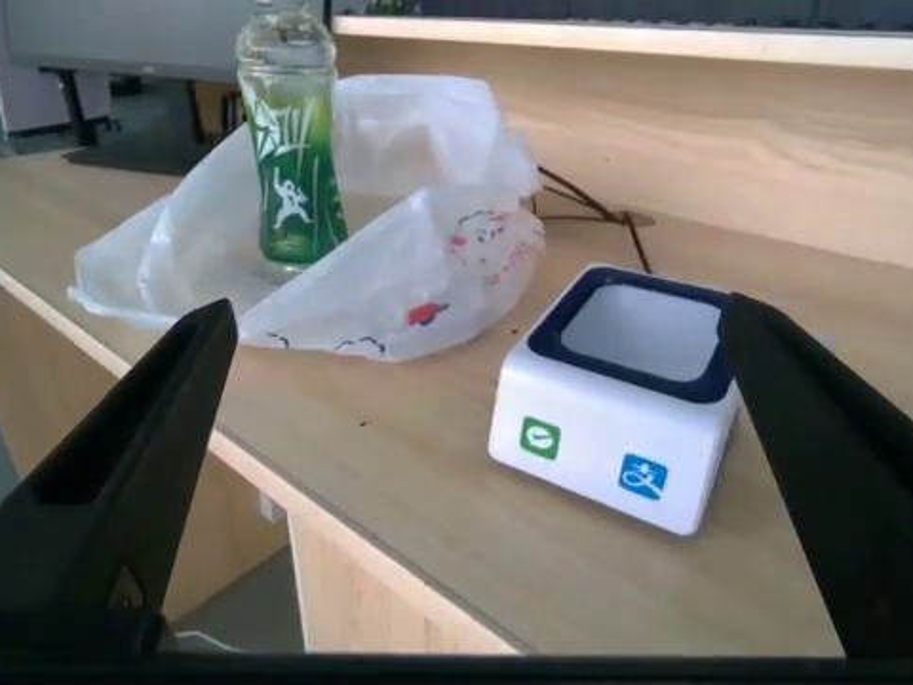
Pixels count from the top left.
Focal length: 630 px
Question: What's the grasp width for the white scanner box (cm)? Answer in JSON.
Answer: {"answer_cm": 9.3}

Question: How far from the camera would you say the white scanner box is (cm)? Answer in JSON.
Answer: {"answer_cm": 25.4}

